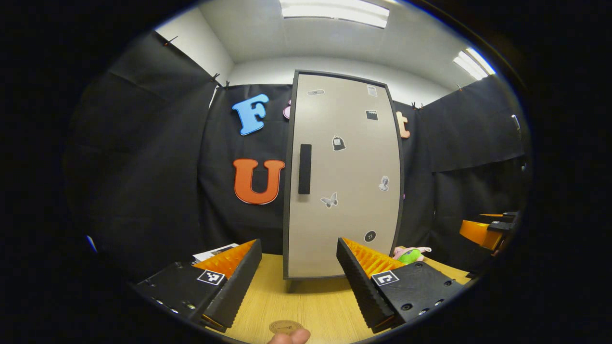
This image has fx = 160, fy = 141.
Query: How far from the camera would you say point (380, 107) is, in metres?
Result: I'd estimate 0.459 m.
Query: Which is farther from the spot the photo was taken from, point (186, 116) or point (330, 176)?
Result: The farther one is point (186, 116).
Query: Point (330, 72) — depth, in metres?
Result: That's 0.471 m.
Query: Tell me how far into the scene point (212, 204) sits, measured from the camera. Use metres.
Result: That's 0.783 m.
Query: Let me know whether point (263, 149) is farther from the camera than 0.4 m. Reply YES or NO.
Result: YES
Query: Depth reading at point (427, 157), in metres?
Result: Close to 0.913 m.
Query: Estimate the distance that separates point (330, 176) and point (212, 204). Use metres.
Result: Somewhere around 0.753 m.
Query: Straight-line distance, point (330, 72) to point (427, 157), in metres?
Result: Roughly 0.994 m in a straight line.
